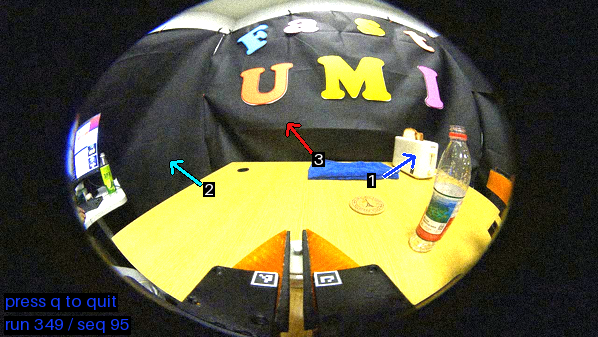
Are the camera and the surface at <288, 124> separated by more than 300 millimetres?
Yes
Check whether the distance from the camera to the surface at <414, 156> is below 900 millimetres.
Yes
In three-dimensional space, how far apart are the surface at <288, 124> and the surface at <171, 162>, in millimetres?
688 millimetres
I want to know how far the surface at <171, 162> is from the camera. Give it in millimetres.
613 millimetres
